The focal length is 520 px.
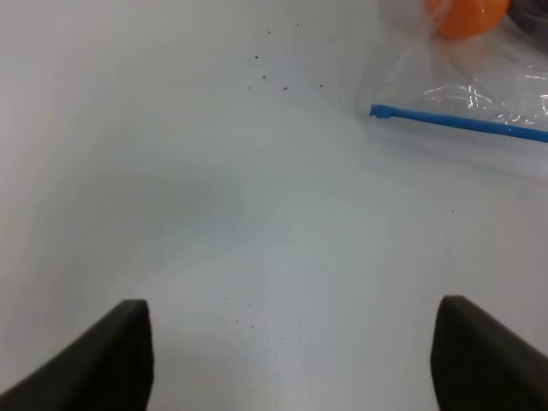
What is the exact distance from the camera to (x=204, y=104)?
1.509 feet

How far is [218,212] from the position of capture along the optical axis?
406 millimetres

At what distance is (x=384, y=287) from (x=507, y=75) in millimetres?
262

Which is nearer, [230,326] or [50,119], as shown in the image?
[230,326]

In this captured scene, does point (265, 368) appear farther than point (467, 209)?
No

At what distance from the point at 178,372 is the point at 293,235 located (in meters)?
0.130

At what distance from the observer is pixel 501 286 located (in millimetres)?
390

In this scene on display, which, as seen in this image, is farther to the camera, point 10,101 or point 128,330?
point 10,101

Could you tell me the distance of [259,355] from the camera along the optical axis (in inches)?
13.89

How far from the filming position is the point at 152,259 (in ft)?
1.257

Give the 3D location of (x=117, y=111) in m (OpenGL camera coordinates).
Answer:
(-0.139, 0.084, -0.450)

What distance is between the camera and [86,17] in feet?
1.659

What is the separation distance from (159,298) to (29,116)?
7.96 inches

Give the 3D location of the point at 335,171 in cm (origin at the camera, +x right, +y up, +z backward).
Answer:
(4.7, 3.1, -43.3)

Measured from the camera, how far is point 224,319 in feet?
1.193

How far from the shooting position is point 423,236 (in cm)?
40.7

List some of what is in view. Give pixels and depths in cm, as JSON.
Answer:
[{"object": "orange fruit", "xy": [467, 17], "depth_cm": 53.5}]

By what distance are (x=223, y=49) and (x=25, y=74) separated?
17.8 centimetres
